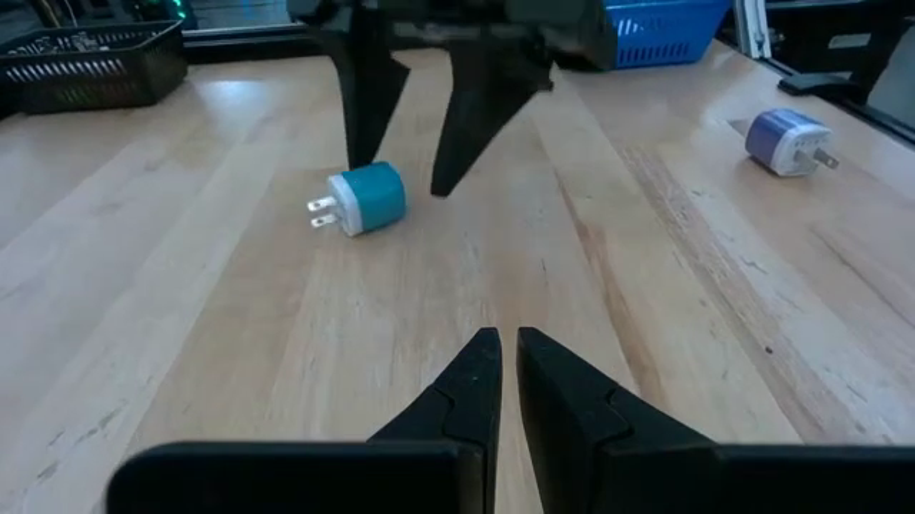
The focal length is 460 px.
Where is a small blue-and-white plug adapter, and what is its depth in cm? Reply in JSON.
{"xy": [366, 199], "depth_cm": 24.3}
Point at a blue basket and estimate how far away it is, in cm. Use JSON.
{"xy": [665, 27], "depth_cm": 41.9}
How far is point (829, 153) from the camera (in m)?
0.299
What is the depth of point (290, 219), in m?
0.273
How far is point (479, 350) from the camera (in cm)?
9.1
